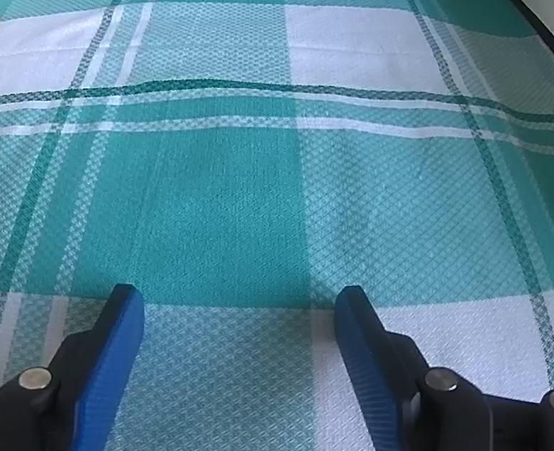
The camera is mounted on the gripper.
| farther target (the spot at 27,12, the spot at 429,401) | The spot at 27,12. |
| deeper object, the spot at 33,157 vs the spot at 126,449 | The spot at 33,157. |
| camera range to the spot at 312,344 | 12 cm. |
